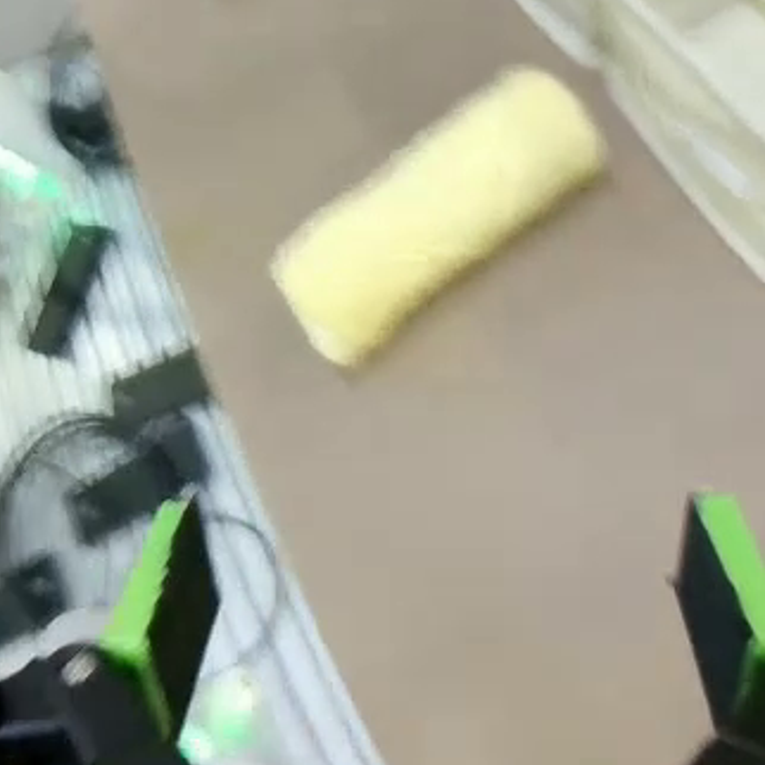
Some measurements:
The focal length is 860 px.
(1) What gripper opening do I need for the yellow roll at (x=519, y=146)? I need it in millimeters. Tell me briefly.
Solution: The width of the yellow roll at (x=519, y=146) is 84 millimeters.
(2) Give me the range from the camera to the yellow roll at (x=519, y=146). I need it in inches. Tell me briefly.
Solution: The camera sees the yellow roll at (x=519, y=146) at a depth of 20.6 inches.
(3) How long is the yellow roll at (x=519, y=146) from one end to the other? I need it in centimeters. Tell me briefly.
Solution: The actual length of the yellow roll at (x=519, y=146) is close to 22.0 centimeters.
